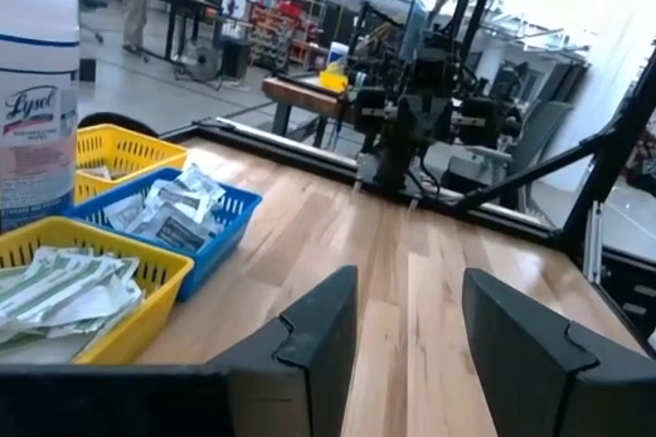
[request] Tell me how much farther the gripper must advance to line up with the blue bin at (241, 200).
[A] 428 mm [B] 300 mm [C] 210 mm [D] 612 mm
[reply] [B] 300 mm
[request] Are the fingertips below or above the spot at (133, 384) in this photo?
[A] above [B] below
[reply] [A] above
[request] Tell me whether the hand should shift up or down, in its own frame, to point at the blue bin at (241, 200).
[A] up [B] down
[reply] [B] down
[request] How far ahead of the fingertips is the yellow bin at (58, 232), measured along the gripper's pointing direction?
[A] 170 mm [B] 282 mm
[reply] [A] 170 mm
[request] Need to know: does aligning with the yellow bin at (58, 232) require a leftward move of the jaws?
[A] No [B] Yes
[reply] [B] Yes
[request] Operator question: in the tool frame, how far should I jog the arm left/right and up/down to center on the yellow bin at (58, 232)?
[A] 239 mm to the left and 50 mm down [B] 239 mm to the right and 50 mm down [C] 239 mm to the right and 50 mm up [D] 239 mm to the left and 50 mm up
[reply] [A] 239 mm to the left and 50 mm down
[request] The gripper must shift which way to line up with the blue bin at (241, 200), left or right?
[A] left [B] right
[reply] [A] left
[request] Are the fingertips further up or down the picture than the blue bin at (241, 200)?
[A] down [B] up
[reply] [A] down
